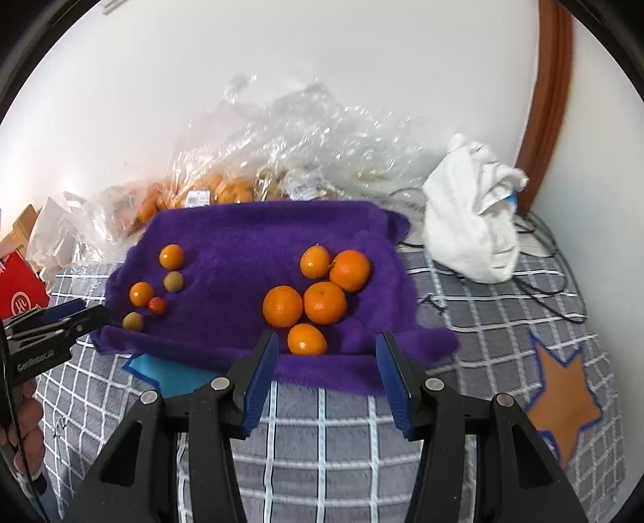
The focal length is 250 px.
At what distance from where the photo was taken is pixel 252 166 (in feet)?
1.203

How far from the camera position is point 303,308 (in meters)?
0.231

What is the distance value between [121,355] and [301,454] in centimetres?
23.9

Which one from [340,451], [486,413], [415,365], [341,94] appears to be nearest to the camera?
[486,413]

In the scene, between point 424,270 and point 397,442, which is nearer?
point 397,442

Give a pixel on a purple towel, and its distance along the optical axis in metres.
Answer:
(242, 233), 0.322 metres

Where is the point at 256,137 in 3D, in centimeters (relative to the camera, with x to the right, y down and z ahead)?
(-11.4, -22.1, 34.6)

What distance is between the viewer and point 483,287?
260 millimetres

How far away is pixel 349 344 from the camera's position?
20.9 cm

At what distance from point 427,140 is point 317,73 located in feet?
0.679

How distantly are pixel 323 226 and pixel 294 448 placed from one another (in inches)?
10.08

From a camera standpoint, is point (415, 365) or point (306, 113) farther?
point (306, 113)

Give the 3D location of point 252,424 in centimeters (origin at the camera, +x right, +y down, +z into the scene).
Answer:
(-2.4, 4.8, 6.6)

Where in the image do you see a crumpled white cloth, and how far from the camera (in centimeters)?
(471, 233), 23.0 centimeters

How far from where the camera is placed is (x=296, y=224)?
1.052ft

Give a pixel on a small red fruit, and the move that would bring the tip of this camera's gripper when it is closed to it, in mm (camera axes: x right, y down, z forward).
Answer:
[157, 306], offset (-194, 0, 105)

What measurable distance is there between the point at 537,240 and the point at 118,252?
0.722 meters

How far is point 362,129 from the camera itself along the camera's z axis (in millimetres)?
324

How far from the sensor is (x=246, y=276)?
27.6 cm

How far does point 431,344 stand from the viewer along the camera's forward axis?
177mm
